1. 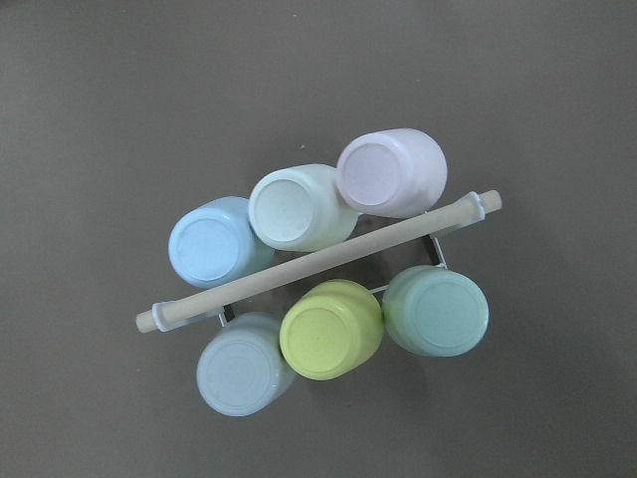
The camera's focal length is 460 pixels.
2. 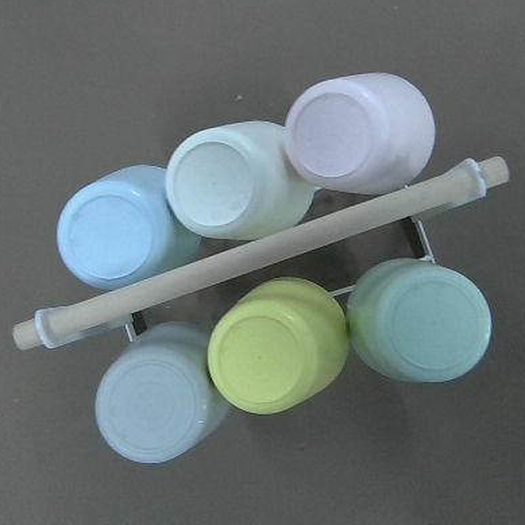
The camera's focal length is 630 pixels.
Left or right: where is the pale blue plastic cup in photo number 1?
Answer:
Right.
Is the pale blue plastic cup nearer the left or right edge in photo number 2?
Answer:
Right.
